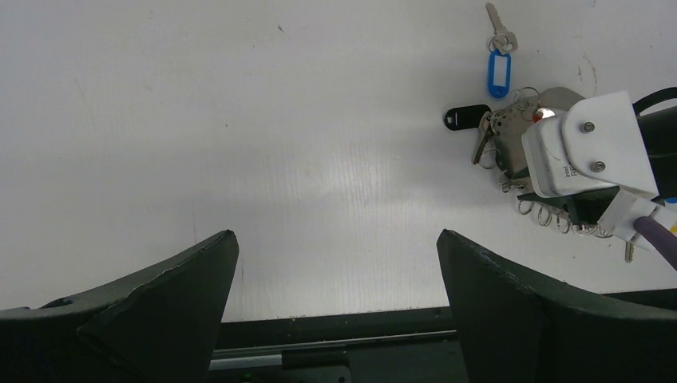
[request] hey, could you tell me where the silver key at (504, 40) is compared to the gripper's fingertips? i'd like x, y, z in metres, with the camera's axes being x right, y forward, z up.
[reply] (0.162, 0.192, 0.172)
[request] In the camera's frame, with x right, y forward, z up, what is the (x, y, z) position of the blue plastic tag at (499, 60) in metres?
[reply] (0.155, 0.341, 0.134)
